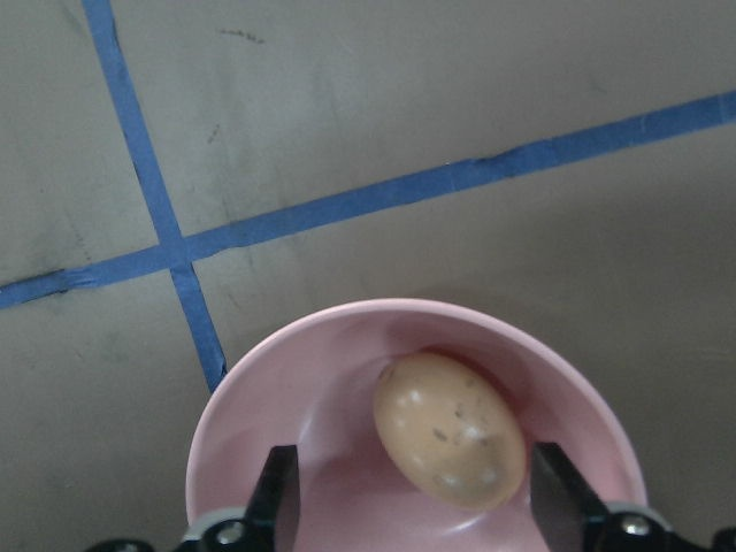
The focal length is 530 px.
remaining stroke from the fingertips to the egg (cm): 0.9
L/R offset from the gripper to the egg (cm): 1.2 right
